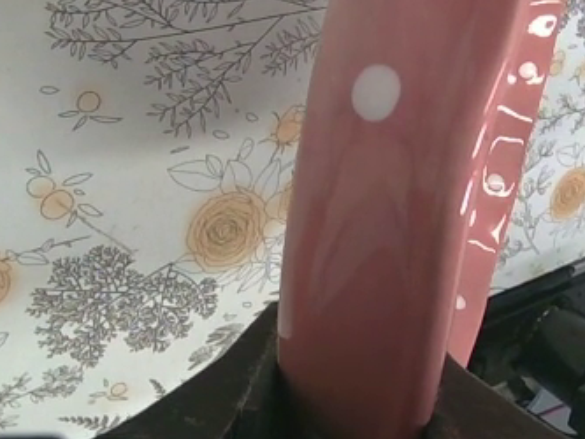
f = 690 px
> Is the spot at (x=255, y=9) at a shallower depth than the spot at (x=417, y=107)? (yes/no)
no
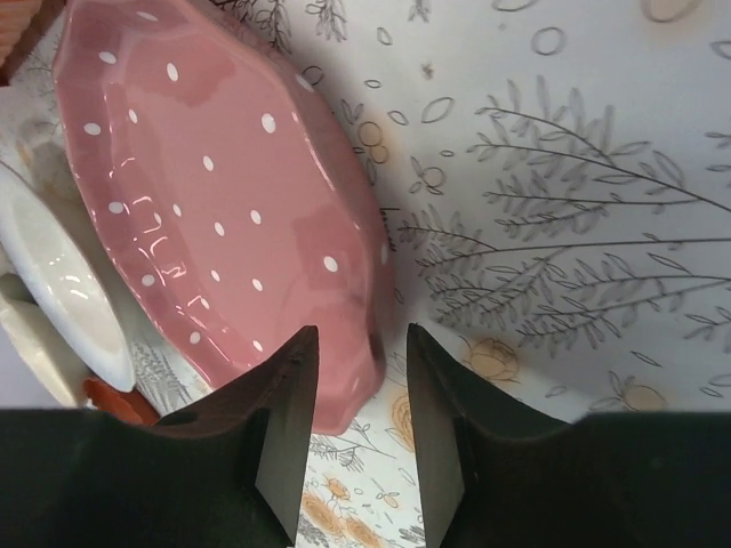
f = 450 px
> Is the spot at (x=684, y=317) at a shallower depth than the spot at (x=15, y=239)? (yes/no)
yes
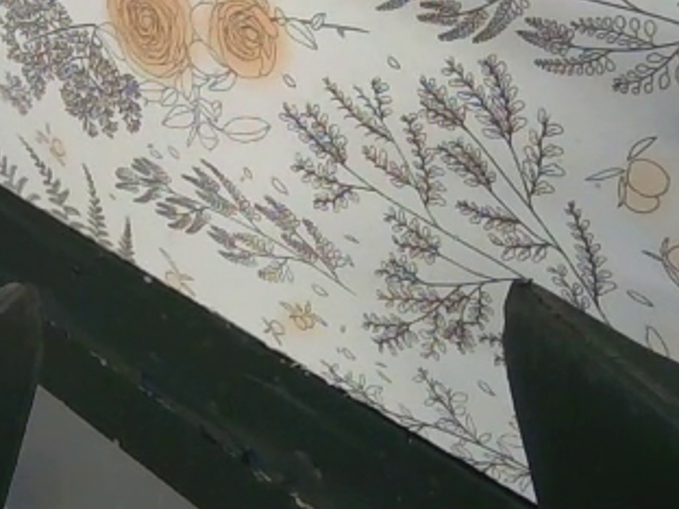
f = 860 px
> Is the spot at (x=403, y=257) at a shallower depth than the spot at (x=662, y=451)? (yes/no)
no
